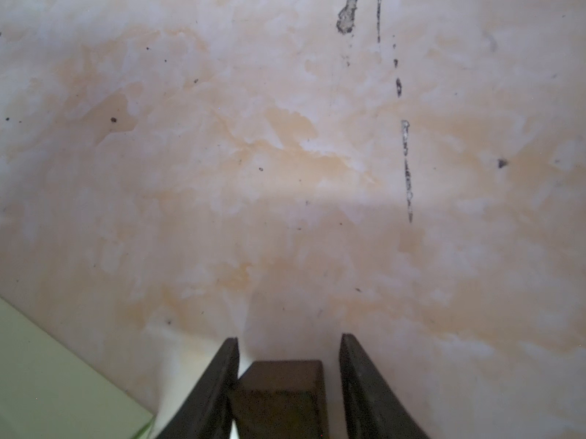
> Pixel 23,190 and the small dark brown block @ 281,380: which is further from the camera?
pixel 23,190
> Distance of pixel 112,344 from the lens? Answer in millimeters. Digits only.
121
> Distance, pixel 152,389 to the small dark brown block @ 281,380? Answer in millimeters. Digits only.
69
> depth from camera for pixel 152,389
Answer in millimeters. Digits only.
113
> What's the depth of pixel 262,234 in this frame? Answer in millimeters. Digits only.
114
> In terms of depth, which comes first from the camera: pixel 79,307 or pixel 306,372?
pixel 306,372
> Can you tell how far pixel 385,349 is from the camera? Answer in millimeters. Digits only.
97
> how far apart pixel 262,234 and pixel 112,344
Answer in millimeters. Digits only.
91
